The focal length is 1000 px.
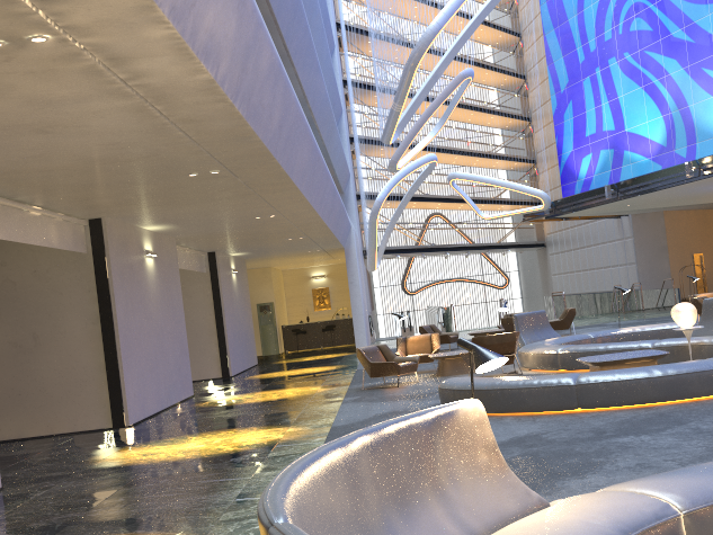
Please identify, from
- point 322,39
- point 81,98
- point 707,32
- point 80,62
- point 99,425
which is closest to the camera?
point 80,62

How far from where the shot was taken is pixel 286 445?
1168 cm

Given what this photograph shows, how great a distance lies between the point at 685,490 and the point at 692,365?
662 centimetres

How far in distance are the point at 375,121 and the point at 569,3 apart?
11.0 m

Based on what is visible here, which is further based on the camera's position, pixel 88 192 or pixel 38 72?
pixel 88 192

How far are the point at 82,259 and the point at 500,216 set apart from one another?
1029 inches

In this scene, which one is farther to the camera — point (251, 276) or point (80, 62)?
point (251, 276)

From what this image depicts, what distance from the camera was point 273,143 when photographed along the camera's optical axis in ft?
39.1

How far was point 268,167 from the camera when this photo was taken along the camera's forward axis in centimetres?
1313

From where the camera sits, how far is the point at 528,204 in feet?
195

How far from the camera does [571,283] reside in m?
56.3

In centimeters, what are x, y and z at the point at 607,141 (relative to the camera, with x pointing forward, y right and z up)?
(3807, 962, 482)

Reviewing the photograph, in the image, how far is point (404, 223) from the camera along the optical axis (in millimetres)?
47991

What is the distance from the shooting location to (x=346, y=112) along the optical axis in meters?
45.5

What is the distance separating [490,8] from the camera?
93.8 ft

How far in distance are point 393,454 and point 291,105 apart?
8471 mm

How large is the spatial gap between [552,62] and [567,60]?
127cm

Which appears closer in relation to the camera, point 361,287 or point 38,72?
point 38,72

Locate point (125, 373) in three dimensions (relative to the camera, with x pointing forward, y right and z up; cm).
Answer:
(1647, -378, -174)

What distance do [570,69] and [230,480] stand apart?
111ft

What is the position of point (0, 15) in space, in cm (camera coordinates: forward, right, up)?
(595, -207, 147)

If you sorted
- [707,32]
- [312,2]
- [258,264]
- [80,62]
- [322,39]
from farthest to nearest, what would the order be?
[258,264] > [707,32] > [322,39] > [312,2] > [80,62]

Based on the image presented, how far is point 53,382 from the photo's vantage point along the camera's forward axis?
16375 mm
